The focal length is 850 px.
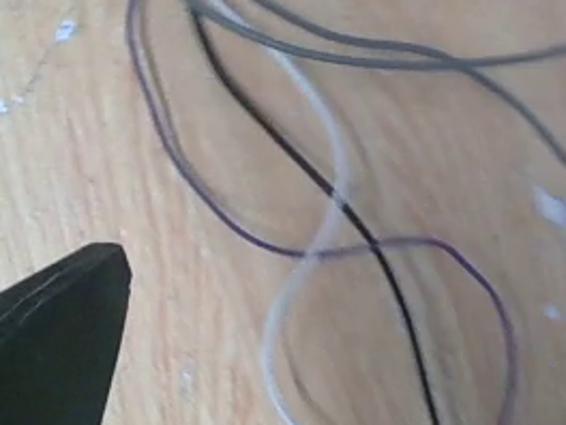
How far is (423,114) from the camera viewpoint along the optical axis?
10.80 inches

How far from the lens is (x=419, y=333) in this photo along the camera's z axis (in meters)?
0.28

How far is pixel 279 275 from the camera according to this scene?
270mm

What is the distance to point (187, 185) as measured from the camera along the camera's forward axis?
0.27m

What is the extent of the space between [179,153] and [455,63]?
0.312ft

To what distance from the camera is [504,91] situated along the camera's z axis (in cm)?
27.8

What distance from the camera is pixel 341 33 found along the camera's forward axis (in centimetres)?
27.1

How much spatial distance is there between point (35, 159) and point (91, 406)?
140 mm

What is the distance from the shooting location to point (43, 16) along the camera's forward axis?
0.26 m

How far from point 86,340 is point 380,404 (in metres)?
0.16

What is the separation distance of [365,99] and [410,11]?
3.3 cm

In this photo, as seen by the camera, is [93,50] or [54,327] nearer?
[54,327]

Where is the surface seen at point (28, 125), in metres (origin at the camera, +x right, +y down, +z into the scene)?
(-0.075, -0.026, 0.261)

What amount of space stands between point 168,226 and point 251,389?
0.06 m

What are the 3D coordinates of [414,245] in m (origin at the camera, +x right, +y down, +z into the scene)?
(0.043, 0.011, 0.275)

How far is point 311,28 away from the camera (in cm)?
27.0

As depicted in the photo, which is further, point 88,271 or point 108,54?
point 108,54

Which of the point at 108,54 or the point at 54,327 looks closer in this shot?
the point at 54,327

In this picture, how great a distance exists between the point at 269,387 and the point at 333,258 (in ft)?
0.15

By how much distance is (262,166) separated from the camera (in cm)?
26.9

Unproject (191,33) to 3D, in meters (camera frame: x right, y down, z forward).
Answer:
(-0.028, -0.056, 0.266)
